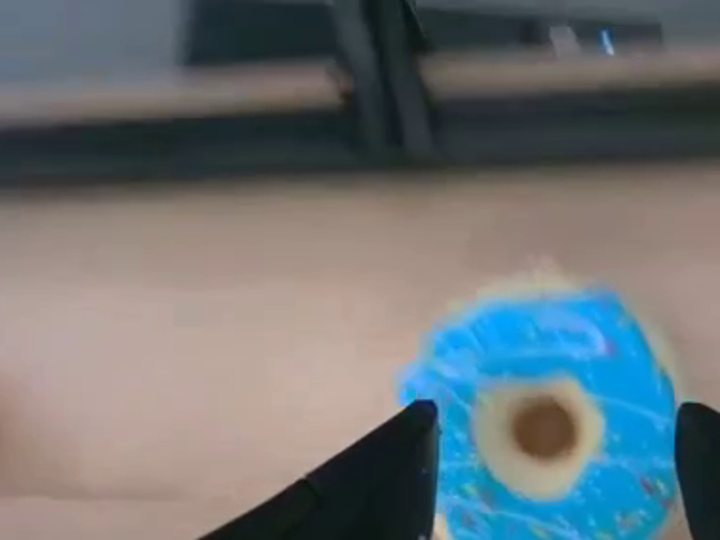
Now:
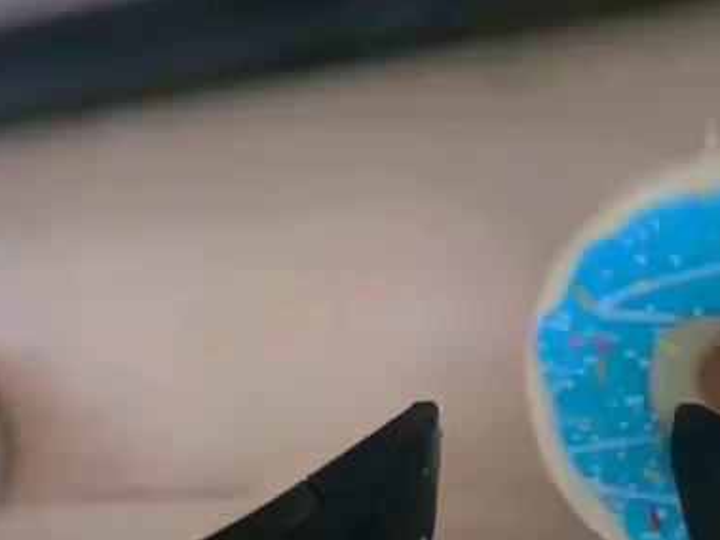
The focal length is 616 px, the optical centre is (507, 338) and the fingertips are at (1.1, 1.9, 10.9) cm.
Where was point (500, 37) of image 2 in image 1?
[403, 174]
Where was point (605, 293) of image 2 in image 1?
[448, 361]
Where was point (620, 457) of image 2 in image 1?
[452, 476]
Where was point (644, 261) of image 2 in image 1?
[476, 342]
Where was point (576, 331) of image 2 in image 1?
[427, 385]
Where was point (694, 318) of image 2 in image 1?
[503, 381]
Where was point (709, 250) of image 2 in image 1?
[519, 339]
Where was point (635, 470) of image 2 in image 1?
[459, 486]
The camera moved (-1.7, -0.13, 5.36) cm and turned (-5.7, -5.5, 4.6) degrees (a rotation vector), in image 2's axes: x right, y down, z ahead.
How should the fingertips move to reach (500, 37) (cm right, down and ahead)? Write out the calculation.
Same point in image 1: (403, 174)
Lens distortion: small
With the camera's turn undone = (403, 174) rotated by (5.7, 5.5, -4.6) degrees = (445, 116)
Shift in y = 116 − 37 = 79 px
Pixels from centre = 116 − 338 = -222 px
Depth = (focal length × move down − pixels from centre × move ahead) / shift = (616 × (-0.13) − (-222) × 5.36) / 79 = (-80.08 − (-1189.92)) / 79 = 1109.84 / 79 = 14.0 cm
Right of the camera = (x − centre x) × depth / focal length = (500 − 507) × 14.0 / 616 = -0.2 cm
Down from the camera = (y − centre y) × depth / focal length = (37 − 338) × 14.0 / 616 = -6.8 cm
Offset = (right, down, depth) − fingertips = (-0.2, -6.8, 14.0) − (1.1, 1.9, 10.9) = (-1.3, -8.7, 3.1) cm
Would closing now pinch that exact spot? no
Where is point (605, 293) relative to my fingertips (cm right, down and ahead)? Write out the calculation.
Same point in image 1: (448, 361)
Lens distortion: small
With the camera's turn undone = (448, 361) rotated by (5.7, 5.5, -4.6) degrees = (507, 302)
Shift in x = 507 − 605 = -98 px
Pixels from centre = 507 − 507 = 0 px
Depth = (focal length × move right − pixels from centre × move ahead) / shift = (616 × (-1.7) − 0 × 5.36) / (-98) = (-1047.2 − 0) / (-98) = -1047.2 / (-98) = 10.7 cm
Right of the camera = (x − centre x) × depth / focal length = (605 − 507) × 10.7 / 616 = 1.7 cm
Down from the camera = (y − centre y) × depth / focal length = (293 − 338) × 10.7 / 616 = -0.8 cm
Offset = (right, down, depth) − fingertips = (1.7, -0.8, 10.7) − (1.1, 1.9, 10.9) = (0.6, -2.7, -0.2) cm
Would closing now pinch that exact spot? no
